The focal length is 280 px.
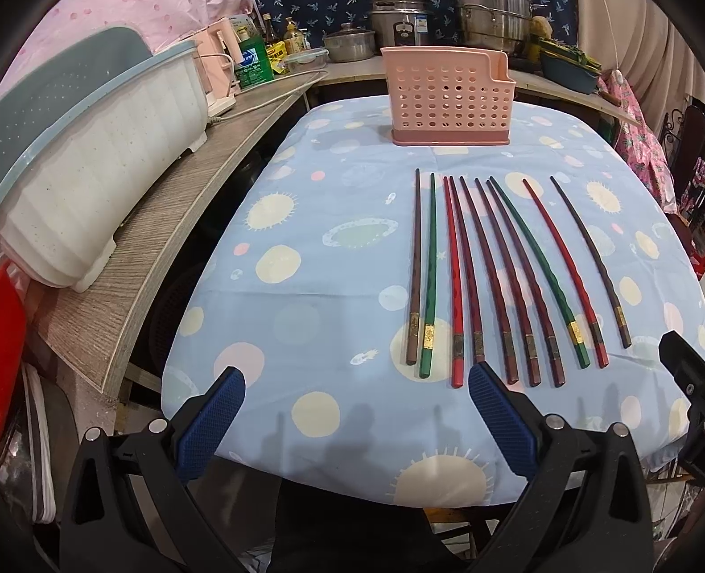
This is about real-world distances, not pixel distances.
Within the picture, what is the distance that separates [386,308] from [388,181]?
0.562 feet

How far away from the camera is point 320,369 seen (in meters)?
0.198

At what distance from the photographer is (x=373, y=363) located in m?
0.194

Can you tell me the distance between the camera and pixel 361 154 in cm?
35.7

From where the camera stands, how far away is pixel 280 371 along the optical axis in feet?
0.660

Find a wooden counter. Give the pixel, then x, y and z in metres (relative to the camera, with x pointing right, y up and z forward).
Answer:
(144, 263), at (-0.204, 0.022, 0.211)

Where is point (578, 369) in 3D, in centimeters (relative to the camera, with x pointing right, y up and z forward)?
(17.7, -6.5, 15.3)

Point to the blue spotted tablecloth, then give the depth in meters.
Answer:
(309, 272), 0.252 meters

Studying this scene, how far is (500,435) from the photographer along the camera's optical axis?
0.076 metres

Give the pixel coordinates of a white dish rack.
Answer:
[90,174]

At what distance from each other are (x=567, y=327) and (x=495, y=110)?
30.8 centimetres

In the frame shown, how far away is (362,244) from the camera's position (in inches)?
10.22

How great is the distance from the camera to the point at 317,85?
23.52 inches

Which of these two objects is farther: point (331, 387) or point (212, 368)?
point (212, 368)

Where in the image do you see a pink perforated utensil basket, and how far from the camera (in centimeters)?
(448, 103), 29.2 centimeters

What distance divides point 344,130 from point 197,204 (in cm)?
28.3

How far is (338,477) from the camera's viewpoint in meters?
0.152

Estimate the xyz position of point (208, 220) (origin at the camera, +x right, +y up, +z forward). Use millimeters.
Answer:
(-361, 166, 608)

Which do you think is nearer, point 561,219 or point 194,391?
point 194,391

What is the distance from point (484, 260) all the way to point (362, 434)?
0.176m

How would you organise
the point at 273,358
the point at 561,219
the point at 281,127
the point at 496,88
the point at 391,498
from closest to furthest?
1. the point at 391,498
2. the point at 273,358
3. the point at 561,219
4. the point at 496,88
5. the point at 281,127
